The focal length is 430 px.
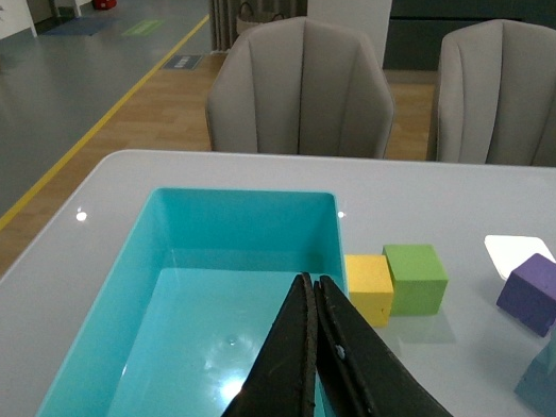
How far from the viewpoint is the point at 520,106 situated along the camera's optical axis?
95.6 centimetres

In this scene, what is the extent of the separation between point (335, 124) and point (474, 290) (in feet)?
1.77

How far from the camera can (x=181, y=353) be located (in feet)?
1.54

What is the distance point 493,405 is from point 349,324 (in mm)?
439

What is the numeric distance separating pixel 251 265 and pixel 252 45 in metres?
0.57

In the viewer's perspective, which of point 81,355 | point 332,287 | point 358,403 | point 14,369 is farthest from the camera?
point 14,369

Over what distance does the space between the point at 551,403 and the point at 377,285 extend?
0.19 meters

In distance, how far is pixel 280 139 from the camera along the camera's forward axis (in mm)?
1013

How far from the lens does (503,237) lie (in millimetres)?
648

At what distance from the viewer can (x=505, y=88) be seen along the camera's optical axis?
954 millimetres

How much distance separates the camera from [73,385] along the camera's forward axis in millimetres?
345

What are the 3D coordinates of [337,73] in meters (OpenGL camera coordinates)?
(0.133, 0.301, -0.947)

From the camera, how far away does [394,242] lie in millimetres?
631

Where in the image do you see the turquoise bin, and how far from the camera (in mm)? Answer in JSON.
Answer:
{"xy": [102, 333], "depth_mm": 399}

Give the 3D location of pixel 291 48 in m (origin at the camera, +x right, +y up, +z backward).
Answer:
(0.031, 0.360, -0.947)

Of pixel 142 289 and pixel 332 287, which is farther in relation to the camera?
pixel 142 289

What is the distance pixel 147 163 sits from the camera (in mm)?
843

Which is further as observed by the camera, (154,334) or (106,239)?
(106,239)
